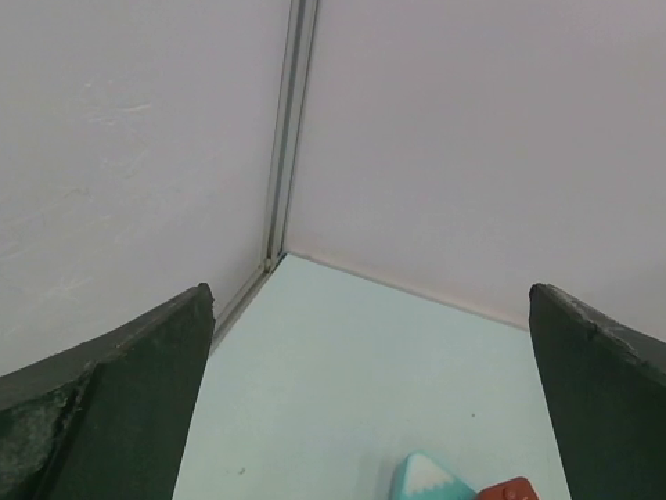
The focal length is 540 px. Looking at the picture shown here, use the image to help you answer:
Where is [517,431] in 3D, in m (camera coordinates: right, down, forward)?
(0.227, 0.224, 0.657)

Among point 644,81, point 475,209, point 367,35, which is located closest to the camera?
point 644,81

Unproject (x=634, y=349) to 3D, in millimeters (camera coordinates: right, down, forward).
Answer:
(52, 17, 90)

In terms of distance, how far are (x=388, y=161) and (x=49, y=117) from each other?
1.604 ft

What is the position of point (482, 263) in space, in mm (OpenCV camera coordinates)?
(229, 21, 814)

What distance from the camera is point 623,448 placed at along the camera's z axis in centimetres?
8.9

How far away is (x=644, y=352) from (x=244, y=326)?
67.9cm

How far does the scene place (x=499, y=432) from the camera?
65.1cm

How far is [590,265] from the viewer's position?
0.759 meters

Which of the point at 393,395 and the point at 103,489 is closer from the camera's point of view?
the point at 103,489

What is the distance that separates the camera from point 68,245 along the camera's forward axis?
17.28 inches

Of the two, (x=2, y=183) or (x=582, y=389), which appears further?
(x=2, y=183)

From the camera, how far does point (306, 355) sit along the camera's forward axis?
0.714 meters

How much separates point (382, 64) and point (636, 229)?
1.361ft

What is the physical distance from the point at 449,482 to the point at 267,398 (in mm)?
229

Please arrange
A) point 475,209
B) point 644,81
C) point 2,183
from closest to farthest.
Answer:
point 2,183 → point 644,81 → point 475,209

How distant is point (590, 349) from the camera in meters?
0.102

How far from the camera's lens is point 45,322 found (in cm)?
44.2

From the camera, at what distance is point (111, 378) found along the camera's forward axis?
97mm

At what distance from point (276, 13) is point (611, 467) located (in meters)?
0.664

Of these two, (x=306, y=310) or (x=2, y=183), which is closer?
(x=2, y=183)

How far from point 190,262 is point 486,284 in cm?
44.6

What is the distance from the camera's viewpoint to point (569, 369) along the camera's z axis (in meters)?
0.114
